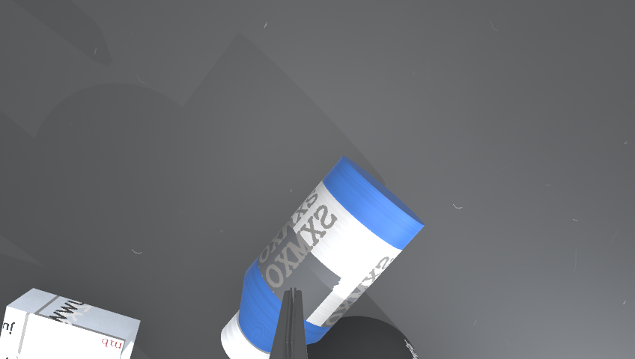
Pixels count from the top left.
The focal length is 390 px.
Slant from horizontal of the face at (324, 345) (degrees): 84
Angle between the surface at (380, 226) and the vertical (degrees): 83
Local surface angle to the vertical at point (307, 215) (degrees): 27
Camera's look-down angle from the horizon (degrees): 78
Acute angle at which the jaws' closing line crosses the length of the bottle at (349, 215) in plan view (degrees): 49
